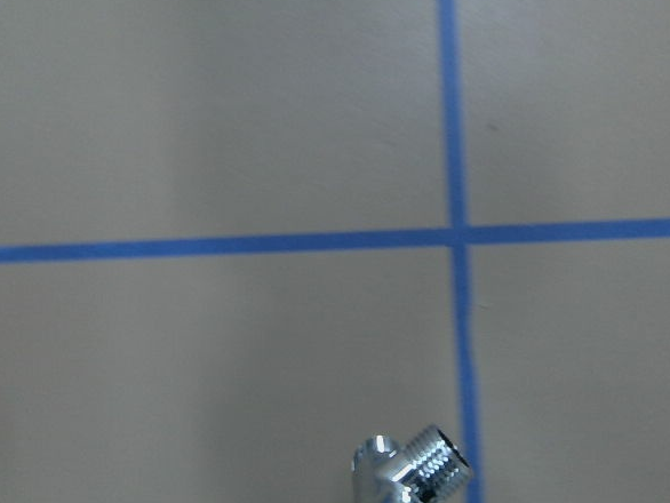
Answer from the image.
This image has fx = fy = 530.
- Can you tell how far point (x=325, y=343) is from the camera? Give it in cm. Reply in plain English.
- The camera's distance to point (x=325, y=343) comes out to 29.4 centimetres.
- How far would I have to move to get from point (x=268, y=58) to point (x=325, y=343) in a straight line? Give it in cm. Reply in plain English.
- The segment joining point (x=268, y=58) and point (x=325, y=343) has a length of 16.3 centimetres.
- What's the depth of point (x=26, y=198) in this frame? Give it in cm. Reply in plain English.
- Point (x=26, y=198) is at a depth of 31.6 centimetres.
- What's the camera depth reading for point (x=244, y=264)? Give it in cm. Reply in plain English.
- The distance from the camera to point (x=244, y=264) is 30.0 centimetres.
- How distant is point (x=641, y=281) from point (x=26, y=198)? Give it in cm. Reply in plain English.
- Between point (x=26, y=198) and point (x=641, y=281), the distance is 35.0 centimetres.
